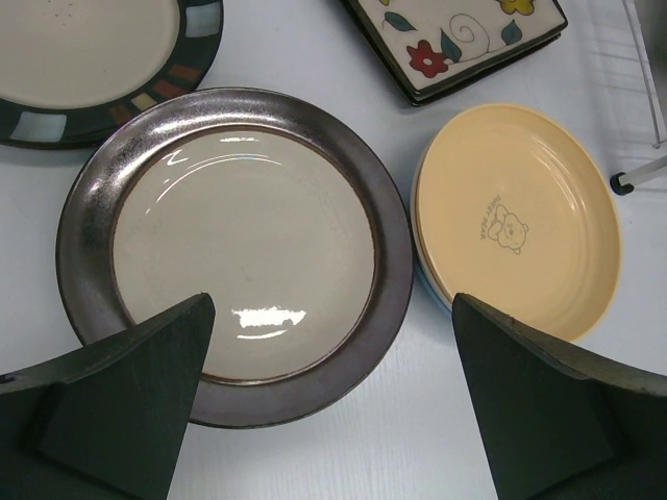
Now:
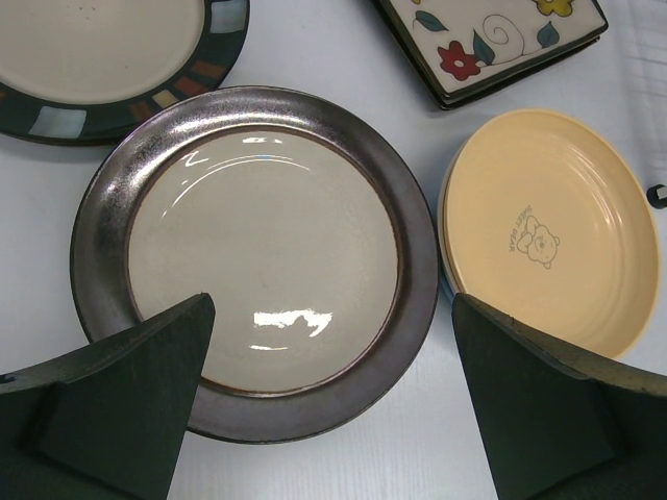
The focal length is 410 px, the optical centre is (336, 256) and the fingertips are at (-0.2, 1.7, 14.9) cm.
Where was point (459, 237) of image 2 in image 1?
[432, 226]
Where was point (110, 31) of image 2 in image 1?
[88, 37]
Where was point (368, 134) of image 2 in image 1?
[341, 131]
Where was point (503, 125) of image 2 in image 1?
[471, 119]
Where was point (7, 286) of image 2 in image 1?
out of view
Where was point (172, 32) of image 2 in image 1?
[148, 37]
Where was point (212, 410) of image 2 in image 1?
[200, 399]
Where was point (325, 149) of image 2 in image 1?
[301, 146]
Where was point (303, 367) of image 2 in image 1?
[287, 354]
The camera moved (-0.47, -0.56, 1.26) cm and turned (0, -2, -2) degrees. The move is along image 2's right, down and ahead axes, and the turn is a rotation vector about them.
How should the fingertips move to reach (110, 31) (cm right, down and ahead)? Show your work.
Match in image 1: (88, 37)
Lens distortion: small
Without the rotation = (88, 37) rotated by (0, 2, 2) degrees = (115, 33)
Shift in x = 115 − 110 = 5 px, too small to triangulate
Depth by eye ≈ 28.0 cm
Right of the camera ≈ -15.6 cm
Down from the camera ≈ -15.6 cm
Offset = (right, down, depth) − fingertips = (-15.6, -15.6, 28.0) − (-0.2, 1.7, 14.9) = (-15.4, -17.3, 13.1) cm
Between the fingers? no
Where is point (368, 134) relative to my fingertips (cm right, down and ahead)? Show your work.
Match in image 1: (341, 131)
Lens distortion: small
Without the rotation = (341, 131) rotated by (0, 2, 2) degrees = (360, 131)
Shift in x = 360 − 368 = -8 px, too small to triangulate
Depth by eye ≈ 28.4 cm
Right of the camera = (x − centre x) × depth / focal length = (368 − 336) × 28.4 / 410 = 2.2 cm
Down from the camera = (y − centre y) × depth / focal length = (134 − 256) × 28.4 / 410 = -8.5 cm
Offset = (right, down, depth) − fingertips = (2.2, -8.5, 28.4) − (-0.2, 1.7, 14.9) = (2.4, -10.2, 13.5) cm
Between the fingers? no
